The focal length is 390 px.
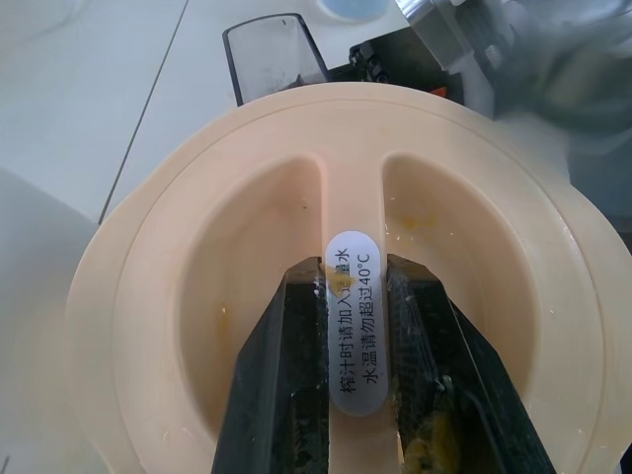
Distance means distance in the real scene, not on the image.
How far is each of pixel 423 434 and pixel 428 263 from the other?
68mm

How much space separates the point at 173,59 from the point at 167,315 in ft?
1.14

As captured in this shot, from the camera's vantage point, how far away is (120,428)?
0.09 m

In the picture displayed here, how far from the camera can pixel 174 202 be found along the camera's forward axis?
0.335 ft

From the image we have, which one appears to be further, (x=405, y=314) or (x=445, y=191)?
(x=445, y=191)

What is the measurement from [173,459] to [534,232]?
0.10m

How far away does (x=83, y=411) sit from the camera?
0.09 meters

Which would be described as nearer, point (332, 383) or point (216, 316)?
point (332, 383)

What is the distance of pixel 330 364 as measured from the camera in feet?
0.27

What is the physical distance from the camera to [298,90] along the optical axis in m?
0.12

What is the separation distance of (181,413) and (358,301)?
0.05 meters

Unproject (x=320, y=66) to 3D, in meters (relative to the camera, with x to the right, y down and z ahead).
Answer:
(0.003, -0.078, 0.180)

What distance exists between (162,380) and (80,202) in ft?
0.87

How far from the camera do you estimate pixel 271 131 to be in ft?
0.36

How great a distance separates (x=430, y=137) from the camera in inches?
4.39

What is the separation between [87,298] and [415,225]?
0.09 metres

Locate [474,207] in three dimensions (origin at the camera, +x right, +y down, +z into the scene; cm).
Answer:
(4.4, -0.8, 10.7)

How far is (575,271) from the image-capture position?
0.321 feet

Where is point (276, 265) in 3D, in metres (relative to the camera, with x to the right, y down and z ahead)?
(-0.012, 0.009, 0.124)

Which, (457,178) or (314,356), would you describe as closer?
(314,356)

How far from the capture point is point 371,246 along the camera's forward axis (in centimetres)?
9.2
